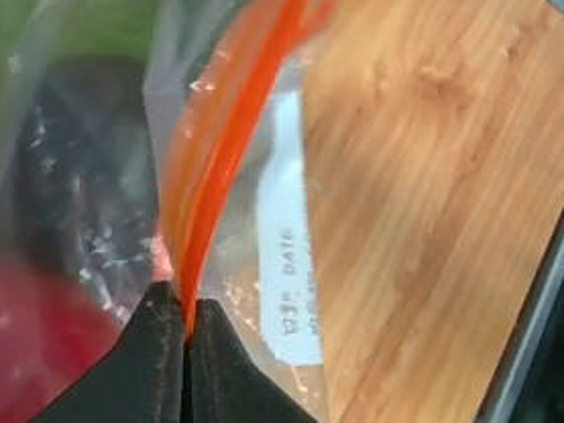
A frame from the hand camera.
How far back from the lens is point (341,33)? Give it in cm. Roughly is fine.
50
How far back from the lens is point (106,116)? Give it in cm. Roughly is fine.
17
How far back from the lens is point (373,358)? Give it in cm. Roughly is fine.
42
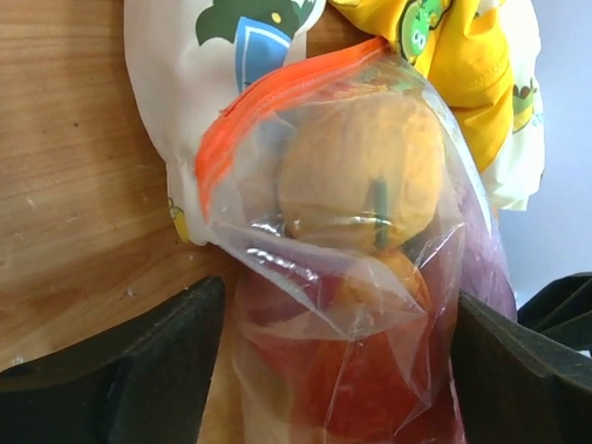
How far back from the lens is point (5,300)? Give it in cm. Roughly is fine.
14
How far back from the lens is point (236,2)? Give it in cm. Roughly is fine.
14
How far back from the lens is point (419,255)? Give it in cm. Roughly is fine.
12
